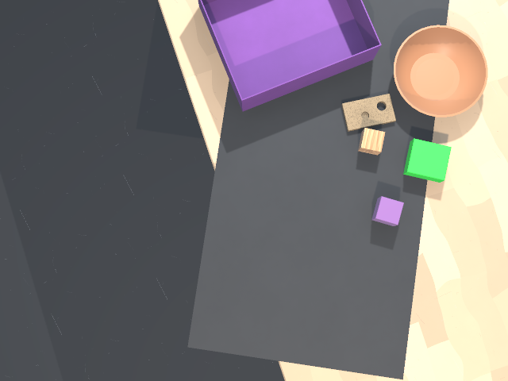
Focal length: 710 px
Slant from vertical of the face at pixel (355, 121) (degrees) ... 90°
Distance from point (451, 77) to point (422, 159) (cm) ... 14cm
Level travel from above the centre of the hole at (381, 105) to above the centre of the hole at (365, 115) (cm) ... 3cm
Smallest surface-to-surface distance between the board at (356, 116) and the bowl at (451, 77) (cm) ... 2cm
